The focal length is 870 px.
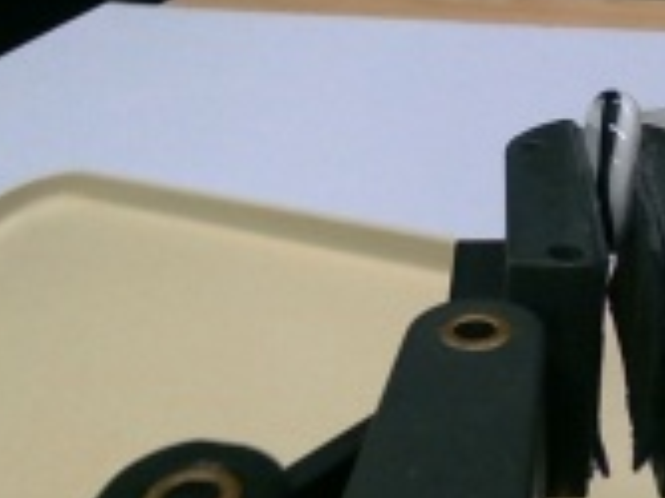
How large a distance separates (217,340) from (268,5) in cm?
42.9

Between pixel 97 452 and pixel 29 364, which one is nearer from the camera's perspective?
pixel 97 452

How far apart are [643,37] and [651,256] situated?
428mm

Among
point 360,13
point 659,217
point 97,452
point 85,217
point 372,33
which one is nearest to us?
point 659,217

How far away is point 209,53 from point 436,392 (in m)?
0.549

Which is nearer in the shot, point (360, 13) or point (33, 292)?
point (33, 292)

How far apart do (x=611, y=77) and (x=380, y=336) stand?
209 millimetres

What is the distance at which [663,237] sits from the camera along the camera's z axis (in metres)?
0.080

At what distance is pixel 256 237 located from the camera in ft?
1.294

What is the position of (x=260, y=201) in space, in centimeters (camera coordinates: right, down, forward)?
(-3.1, -2.3, 42.3)

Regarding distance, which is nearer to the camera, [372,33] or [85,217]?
[85,217]

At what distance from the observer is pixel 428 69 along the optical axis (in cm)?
49.4

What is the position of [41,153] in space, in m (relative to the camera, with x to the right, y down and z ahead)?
(-0.158, -0.055, 0.527)

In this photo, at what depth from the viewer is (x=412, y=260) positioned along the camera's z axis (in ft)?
1.134

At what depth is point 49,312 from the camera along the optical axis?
391mm

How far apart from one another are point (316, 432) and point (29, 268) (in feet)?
0.619

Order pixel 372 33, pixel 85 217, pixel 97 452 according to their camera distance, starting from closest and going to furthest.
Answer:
1. pixel 97 452
2. pixel 85 217
3. pixel 372 33

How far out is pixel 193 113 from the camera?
52.2 cm

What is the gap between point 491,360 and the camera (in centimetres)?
6.9

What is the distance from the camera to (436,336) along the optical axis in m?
0.073

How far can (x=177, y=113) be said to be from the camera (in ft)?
1.729

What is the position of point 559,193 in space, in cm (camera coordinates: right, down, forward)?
(2.4, -0.6, 9.0)

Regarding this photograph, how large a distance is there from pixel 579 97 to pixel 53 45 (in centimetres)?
41.2
